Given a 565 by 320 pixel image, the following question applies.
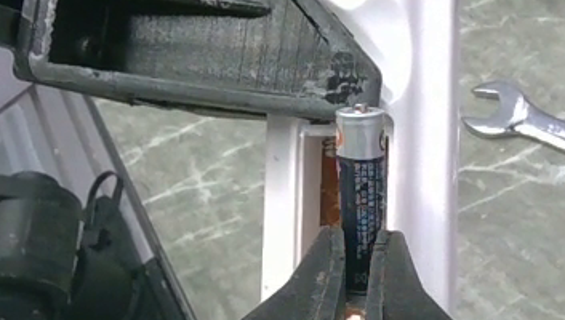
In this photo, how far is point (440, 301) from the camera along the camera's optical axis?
16.0cm

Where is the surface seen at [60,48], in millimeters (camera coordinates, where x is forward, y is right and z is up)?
(174, -52, 26)

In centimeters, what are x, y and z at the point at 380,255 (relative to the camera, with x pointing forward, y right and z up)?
(12.1, 1.7, -1.7)

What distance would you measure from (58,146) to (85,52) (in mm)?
526

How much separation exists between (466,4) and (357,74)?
41.6cm

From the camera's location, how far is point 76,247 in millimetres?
459

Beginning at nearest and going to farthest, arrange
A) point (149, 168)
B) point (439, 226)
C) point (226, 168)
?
point (439, 226) → point (226, 168) → point (149, 168)

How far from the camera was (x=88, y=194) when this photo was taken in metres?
0.629

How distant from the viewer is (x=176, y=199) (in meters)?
0.581

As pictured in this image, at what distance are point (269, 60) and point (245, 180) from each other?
0.393m

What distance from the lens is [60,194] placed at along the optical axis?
1.514 ft

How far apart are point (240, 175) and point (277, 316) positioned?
0.466 m

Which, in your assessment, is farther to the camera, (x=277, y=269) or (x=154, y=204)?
(x=154, y=204)

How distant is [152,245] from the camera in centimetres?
56.5

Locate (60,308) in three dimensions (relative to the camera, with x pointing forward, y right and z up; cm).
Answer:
(45.7, -13.6, -9.2)

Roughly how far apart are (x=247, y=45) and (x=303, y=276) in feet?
0.241

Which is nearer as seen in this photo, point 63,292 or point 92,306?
point 63,292

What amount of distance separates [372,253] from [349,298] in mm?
23

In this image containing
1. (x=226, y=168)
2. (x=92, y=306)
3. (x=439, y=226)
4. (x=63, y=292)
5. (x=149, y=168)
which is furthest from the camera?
(x=149, y=168)

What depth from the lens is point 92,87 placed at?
17.4cm

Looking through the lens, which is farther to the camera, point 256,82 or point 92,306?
point 92,306

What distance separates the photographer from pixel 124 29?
0.181 metres

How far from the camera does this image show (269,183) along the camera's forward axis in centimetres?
17.6
